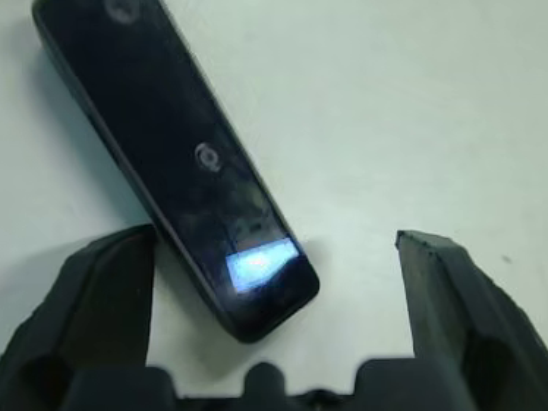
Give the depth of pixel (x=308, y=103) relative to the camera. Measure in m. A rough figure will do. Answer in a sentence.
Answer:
I'd say 0.15 m.
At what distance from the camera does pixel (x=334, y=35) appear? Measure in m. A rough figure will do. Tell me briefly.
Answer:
Estimated at 0.15 m.
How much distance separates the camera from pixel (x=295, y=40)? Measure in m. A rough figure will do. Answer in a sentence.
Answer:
It's 0.15 m away.
